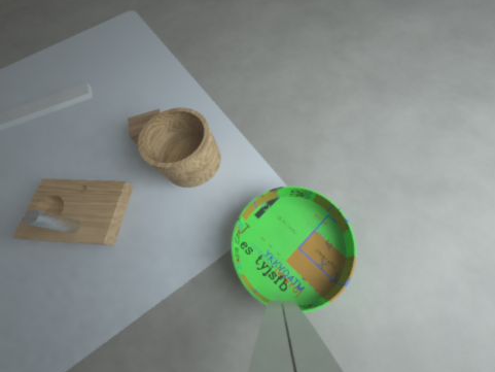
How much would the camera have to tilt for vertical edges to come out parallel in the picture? 65°
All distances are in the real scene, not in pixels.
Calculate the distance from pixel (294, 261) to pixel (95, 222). 185 millimetres
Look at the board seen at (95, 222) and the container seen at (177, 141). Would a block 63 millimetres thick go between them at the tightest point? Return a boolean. false
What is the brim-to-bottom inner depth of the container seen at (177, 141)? 36 millimetres
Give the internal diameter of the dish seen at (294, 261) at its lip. 92 millimetres
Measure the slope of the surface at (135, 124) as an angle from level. 0°
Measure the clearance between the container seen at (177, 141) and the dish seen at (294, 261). 56 millimetres
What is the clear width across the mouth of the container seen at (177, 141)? 55 millimetres
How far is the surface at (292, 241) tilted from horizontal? 0°
